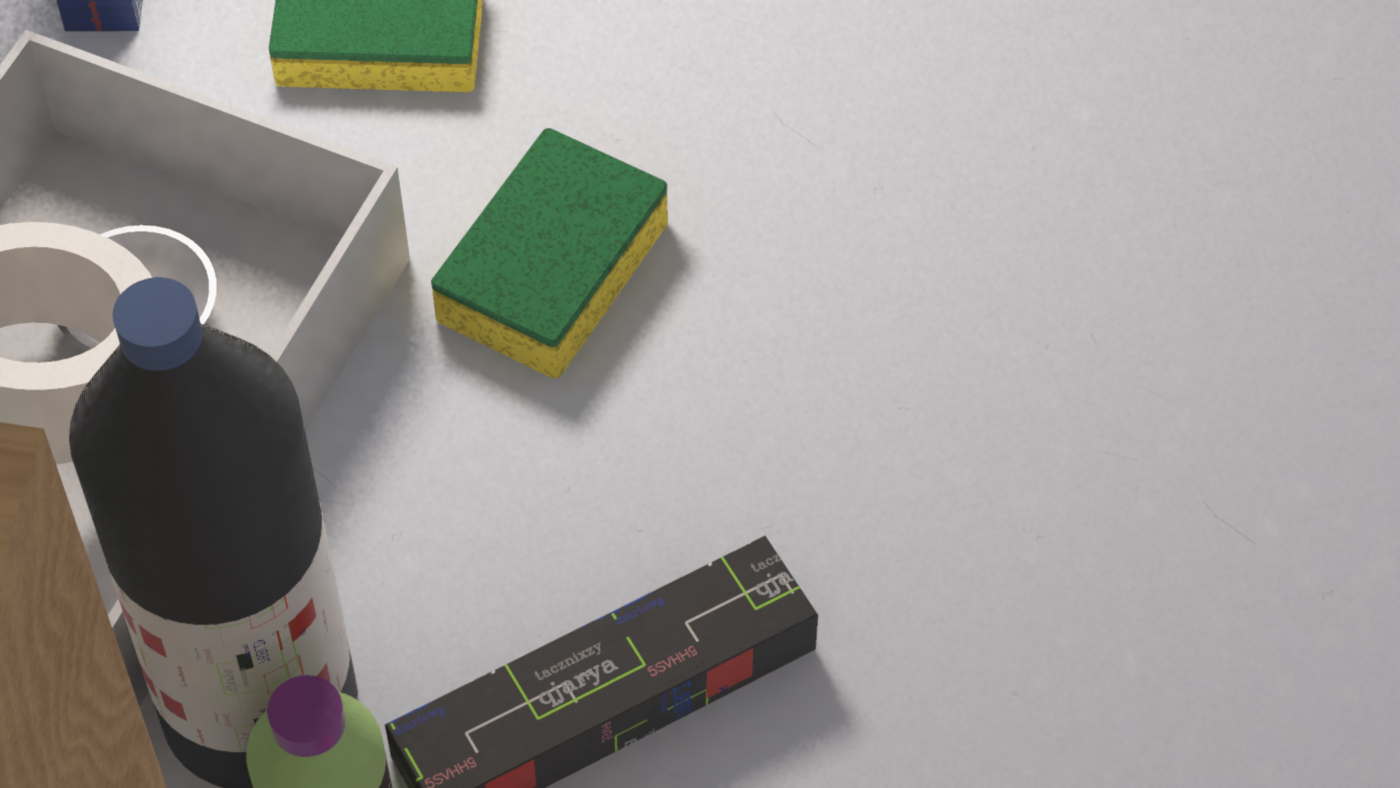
Query: how long is the sponge seen at (550, 252)
I need it in m. Tell me briefly.
Result: Estimated 0.11 m.
Query: distance from camera to the sponge seen at (550, 252)? I need it in m. Tell me briefly.
Result: It's roughly 1.44 m from the lens.
Query: Would the sponge seen at (550, 252) go between two walls 0.053 m apart? Return a boolean.
Result: False
Query: Depth to the box seen at (611, 679), please. I need it in m. Tell me briefly.
Result: Its depth is about 1.32 m.
Query: In this picture, how far from the camera is the bottle seen at (316, 740)? I need it in m. Tell me briefly.
Result: The camera is 1.21 m from the bottle seen at (316, 740).
